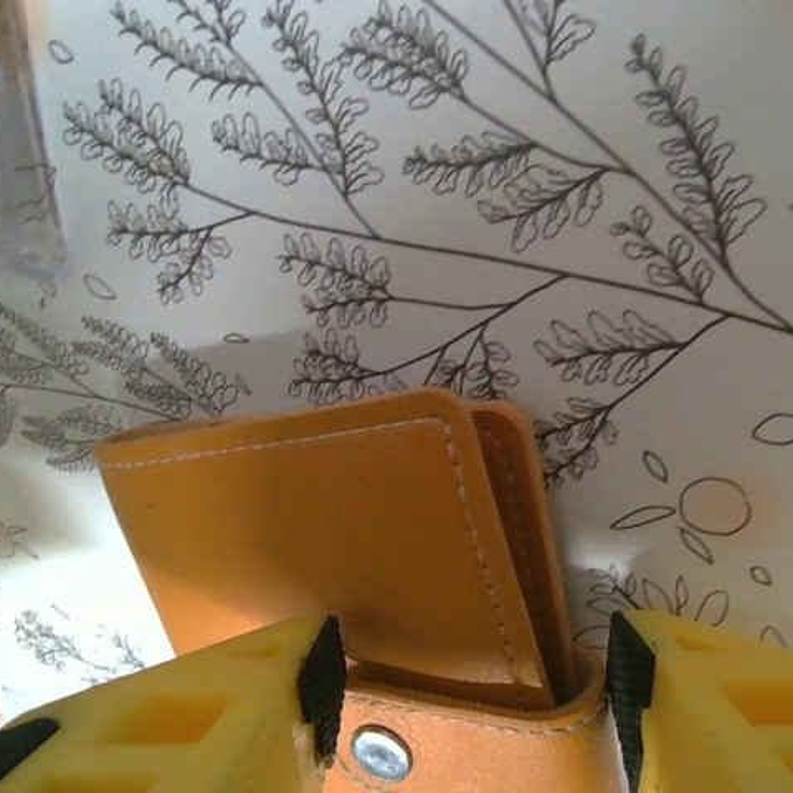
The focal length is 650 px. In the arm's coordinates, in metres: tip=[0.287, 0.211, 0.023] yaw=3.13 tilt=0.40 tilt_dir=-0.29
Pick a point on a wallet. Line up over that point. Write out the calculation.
Wallet: pixel (389, 512)
Going straight down, the gripper lands at: (477, 641)
Gap right in the image ≈ -0.010 m
Gap up in the image ≈ 0.022 m
Image right, in the arm's axes = (cos(yaw), sin(yaw)) = (cos(3.13), sin(3.13)) = (-1.000, 0.012)
Image up, in the arm's axes = (-sin(yaw), cos(yaw)) = (-0.012, -1.000)
Move = gap right × image right + gap up × image up = -0.010 × (-1.000, 0.012) + 0.022 × (-0.012, -1.000) = (0.010, -0.022) m
Target = tip + move = (0.287, 0.211) + (0.010, -0.022) = (0.297, 0.189) m
Length of the move = √(0.010² + (-0.022)²) = 0.024 m
Already lined up (within 0.02 m)? 0.024 ≥ 0.02, so no
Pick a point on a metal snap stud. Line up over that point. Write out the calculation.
Metal snap stud: pixel (382, 752)
Going straight down, the gripper lands at: (477, 641)
Gap right in the image ≈ -0.013 m
Gap up in the image ≈ -0.020 m
Image right, in the arm's axes = (cos(yaw), sin(yaw)) = (cos(3.13), sin(3.13)) = (-1.000, 0.012)
Image up, in the arm's axes = (-sin(yaw), cos(yaw)) = (-0.012, -1.000)
Move = gap right × image right + gap up × image up = -0.013 × (-1.000, 0.012) + (-0.020) × (-0.012, -1.000) = (0.013, 0.020) m
Target = tip + move = (0.287, 0.211) + (0.013, 0.020) = (0.300, 0.231) m
Length of the move = √(0.013² + 0.020²) = 0.024 m
Already lined up (within 0.02 m)? 0.024 ≥ 0.02, so no
